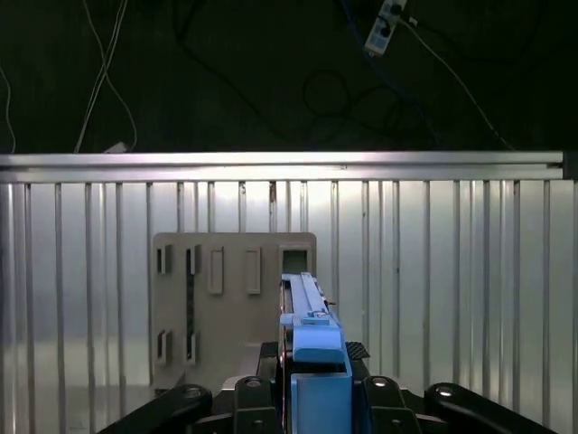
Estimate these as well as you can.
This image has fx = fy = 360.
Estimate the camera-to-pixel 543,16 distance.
130 centimeters
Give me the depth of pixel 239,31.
128 centimeters
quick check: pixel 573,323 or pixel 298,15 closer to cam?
Pixel 573,323
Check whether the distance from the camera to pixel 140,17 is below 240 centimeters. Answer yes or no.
Yes
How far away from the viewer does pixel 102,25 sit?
129 centimeters
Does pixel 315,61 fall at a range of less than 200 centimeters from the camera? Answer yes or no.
Yes
